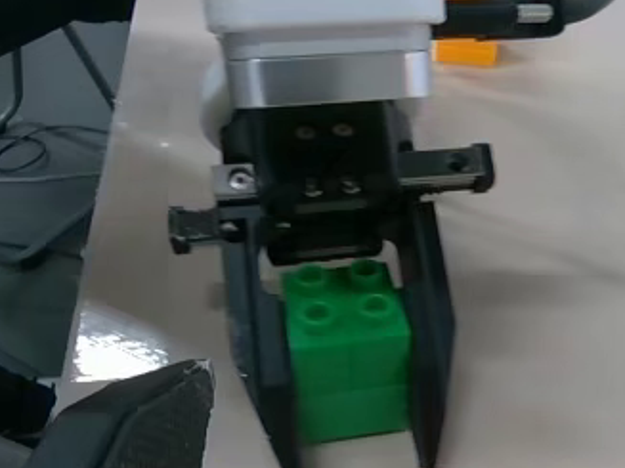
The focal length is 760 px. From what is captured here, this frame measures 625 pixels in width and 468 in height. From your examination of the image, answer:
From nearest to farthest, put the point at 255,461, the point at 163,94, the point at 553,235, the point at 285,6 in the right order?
the point at 285,6 → the point at 255,461 → the point at 553,235 → the point at 163,94

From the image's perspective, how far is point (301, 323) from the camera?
0.191m

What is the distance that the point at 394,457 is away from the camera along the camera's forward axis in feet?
0.670

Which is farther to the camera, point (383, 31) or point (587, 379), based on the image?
point (587, 379)

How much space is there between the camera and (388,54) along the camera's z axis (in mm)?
166

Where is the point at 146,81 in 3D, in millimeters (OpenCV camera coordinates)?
(-77, -71, 376)

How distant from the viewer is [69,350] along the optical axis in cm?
24.5

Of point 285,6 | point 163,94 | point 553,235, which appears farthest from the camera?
point 163,94

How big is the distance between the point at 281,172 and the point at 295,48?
4.4 cm

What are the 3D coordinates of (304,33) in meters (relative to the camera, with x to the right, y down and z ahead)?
(-0.001, -0.041, 0.162)

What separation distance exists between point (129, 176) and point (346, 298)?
147 mm

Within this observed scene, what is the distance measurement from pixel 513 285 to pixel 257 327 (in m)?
0.100

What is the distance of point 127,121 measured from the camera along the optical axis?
1.142 ft

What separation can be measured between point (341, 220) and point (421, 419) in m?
0.059

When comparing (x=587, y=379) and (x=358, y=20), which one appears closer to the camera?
(x=358, y=20)

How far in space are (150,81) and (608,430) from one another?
0.266m

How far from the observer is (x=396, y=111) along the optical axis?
0.216m

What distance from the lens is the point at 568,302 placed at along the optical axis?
0.802ft

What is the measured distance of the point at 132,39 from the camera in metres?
0.411

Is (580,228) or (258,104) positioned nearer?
(258,104)

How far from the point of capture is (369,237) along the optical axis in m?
0.217

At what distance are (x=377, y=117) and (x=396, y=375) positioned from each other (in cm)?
6.8

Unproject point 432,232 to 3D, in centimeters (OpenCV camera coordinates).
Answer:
(3.4, 0.0, 21.0)
